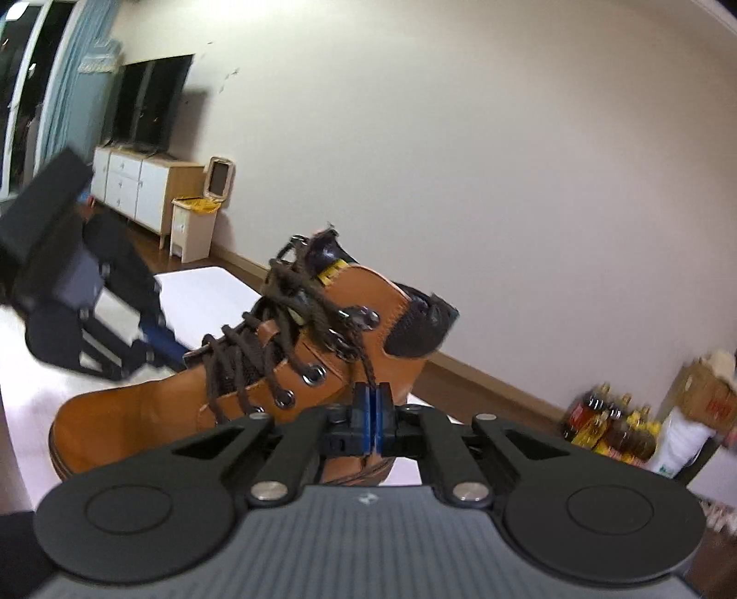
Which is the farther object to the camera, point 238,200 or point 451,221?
point 238,200

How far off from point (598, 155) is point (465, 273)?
0.904 metres

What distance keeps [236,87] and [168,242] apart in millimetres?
1130

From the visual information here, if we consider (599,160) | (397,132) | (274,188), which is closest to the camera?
(599,160)

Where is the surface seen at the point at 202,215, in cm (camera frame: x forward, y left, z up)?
(188.6, 102.4, 60.7)

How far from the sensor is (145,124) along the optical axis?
1.867 metres

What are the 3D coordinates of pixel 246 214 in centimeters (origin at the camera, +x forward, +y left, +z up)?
(201.5, 77.5, 62.7)

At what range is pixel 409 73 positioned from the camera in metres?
1.373

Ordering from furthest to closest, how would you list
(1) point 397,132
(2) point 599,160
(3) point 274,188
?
1. (3) point 274,188
2. (1) point 397,132
3. (2) point 599,160

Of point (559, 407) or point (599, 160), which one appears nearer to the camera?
point (599, 160)

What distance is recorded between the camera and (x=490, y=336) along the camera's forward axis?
1697 mm

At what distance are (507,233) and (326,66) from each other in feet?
4.284

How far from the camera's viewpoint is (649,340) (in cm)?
131.9

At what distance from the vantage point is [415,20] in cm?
123.5

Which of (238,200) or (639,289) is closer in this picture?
(639,289)

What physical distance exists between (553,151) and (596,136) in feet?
0.791

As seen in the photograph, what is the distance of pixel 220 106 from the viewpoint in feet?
5.981

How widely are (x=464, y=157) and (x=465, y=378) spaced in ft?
3.776

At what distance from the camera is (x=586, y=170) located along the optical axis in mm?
1239

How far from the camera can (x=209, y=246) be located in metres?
2.079

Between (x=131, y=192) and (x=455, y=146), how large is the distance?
7.160 feet

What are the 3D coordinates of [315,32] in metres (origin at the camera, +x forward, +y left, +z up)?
(1.432, 0.298, 1.589)

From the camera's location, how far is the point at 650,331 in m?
1.307
